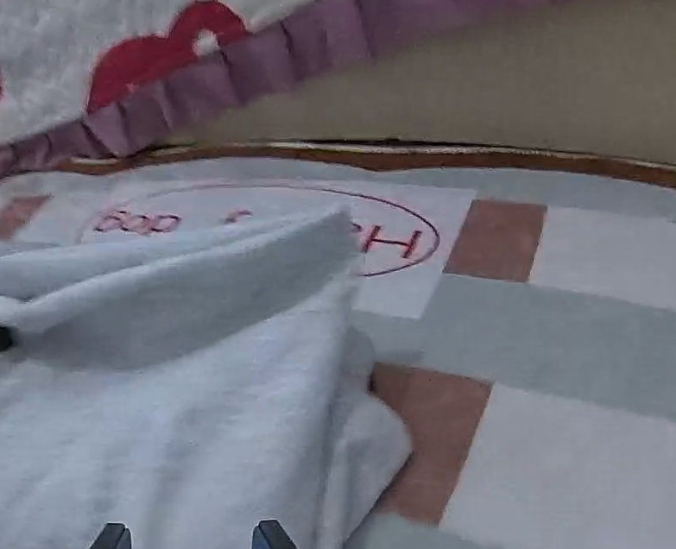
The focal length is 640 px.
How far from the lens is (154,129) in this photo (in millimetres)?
512

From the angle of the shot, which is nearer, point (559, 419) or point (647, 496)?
point (647, 496)

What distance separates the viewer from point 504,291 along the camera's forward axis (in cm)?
30.6

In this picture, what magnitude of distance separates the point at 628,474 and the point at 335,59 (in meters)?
0.29

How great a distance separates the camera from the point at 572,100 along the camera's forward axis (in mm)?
348

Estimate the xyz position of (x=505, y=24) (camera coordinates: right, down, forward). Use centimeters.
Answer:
(9.8, -14.0, 33.1)

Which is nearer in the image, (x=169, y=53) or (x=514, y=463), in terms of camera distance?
(x=514, y=463)

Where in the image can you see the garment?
(111, 435)

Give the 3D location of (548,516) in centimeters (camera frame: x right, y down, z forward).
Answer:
(8.0, 8.3, 21.3)

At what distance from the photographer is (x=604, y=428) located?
0.24 m

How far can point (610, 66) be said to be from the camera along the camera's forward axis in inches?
12.60

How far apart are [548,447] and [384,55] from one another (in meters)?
0.25

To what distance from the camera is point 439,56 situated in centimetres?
36.8

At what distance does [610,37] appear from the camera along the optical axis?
0.31 metres

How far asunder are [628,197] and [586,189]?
26 mm

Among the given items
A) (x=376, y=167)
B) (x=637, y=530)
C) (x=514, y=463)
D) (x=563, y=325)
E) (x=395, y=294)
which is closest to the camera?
(x=637, y=530)

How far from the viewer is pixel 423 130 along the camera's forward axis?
0.42 m

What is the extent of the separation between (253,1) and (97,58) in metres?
0.17
